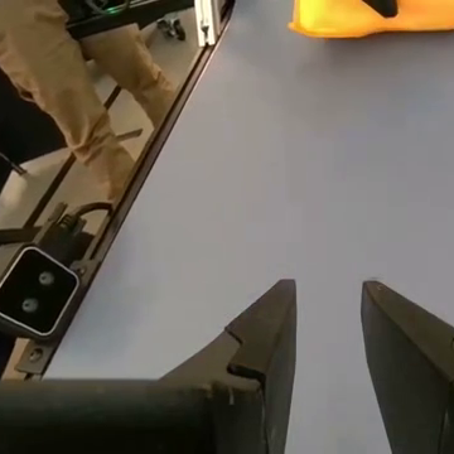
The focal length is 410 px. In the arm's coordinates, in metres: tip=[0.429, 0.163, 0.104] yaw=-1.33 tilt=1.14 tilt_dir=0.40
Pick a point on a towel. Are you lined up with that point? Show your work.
Towel: at (400, 19)
Where the gripper would land if lowered straight down: (386, 416)
Offset right in the image: about 0.062 m
Offset up in the image: about 0.262 m
Image right, in the arm's axes = (cos(yaw), sin(yaw)) = (cos(-1.33), sin(-1.33)) = (0.238, -0.971)
Image up, in the arm's axes = (-sin(yaw), cos(yaw)) = (0.971, 0.238)
Move = offset right * image right + offset up * image up = 0.062 * (0.238, -0.971) + 0.262 * (0.971, 0.238) = (0.269, 0.002) m
New position = tip + move = (0.429, 0.163) + (0.269, 0.002) = (0.698, 0.165) m
Distance to move = sqrt(0.269^2 + 0.002^2) = 0.269 m
Lined up (within 0.02 m)? 0.269 >= 0.02, so no
